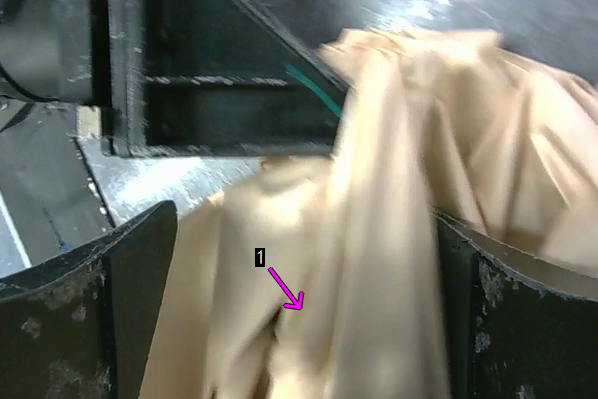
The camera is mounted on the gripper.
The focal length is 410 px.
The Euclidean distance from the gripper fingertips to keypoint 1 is 4cm.
